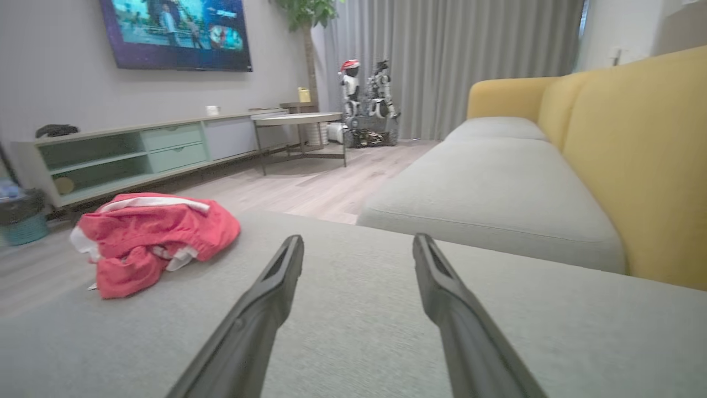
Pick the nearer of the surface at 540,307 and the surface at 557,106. the surface at 540,307
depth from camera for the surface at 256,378 0.2 feet
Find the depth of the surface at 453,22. 10.1 feet
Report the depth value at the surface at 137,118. 6.6 feet
